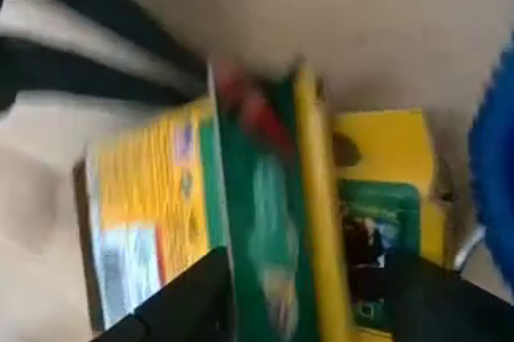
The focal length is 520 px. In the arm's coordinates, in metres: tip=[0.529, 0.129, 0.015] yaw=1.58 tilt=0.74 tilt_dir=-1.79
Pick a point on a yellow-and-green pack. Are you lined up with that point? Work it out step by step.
Yellow-and-green pack: pixel (273, 281)
Where the gripper would land if lowered straight down: (317, 271)
Gap right in the picture ≈ -0.002 m
Gap up in the picture ≈ 0.002 m
Picture right, in the arm's axes = (cos(yaw), sin(yaw)) = (cos(1.58), sin(1.58)) = (-0.009, 1.000)
Picture up, in the arm's axes = (-sin(yaw), cos(yaw)) = (-1.000, -0.009)
Move = gap right × picture right + gap up × picture up = -0.002 × (-0.009, 1.000) + 0.002 × (-1.000, -0.009) = (-0.002, -0.002) m
New position = tip + move = (0.529, 0.129) + (-0.002, -0.002) = (0.527, 0.127) m
Length of the move = √((-0.002)² + (-0.002)²) = 0.003 m
Lined up (within 0.02 m)? 0.003 < 0.02, so yes
